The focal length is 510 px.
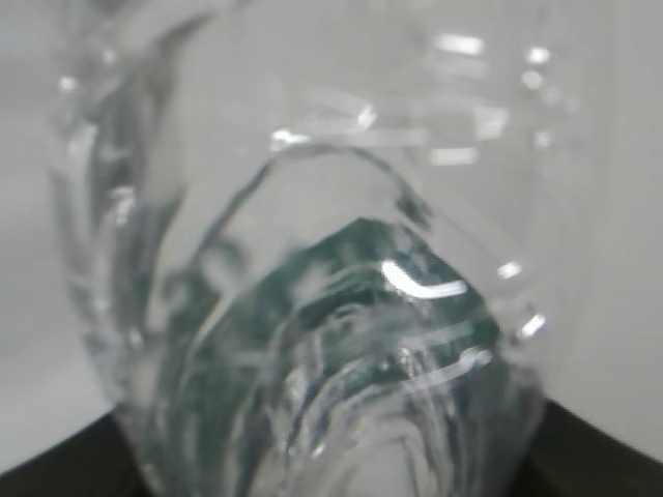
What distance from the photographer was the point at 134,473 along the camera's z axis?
0.064 meters

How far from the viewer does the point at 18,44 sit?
24.4 cm

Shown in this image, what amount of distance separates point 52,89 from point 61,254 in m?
0.085

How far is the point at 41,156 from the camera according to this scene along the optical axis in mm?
255

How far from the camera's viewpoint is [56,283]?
263 millimetres

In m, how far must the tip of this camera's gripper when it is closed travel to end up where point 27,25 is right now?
0.230

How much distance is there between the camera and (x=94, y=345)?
0.926 feet

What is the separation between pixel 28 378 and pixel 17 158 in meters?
0.107

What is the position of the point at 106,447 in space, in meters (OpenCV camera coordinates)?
(-0.031, 0.030, 0.070)

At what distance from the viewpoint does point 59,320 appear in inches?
10.43

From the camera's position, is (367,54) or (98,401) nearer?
(98,401)

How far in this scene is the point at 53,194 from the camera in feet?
0.854

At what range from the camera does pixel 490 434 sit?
80 mm

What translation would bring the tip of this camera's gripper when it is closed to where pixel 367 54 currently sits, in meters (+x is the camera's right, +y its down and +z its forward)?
(0.024, -0.148, 0.234)

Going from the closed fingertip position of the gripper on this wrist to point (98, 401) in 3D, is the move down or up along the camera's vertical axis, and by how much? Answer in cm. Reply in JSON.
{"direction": "down", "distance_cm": 7.0}

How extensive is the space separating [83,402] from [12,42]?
18.6 cm

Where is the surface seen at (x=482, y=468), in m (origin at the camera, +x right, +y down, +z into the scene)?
(0.024, 0.039, 0.084)

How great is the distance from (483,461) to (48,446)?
256 millimetres

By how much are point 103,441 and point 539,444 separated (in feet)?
0.198

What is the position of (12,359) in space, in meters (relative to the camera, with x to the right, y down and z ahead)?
(-0.154, 0.062, 0.245)

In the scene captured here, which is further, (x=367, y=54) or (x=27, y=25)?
(x=367, y=54)

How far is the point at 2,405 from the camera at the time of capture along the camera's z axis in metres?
0.242
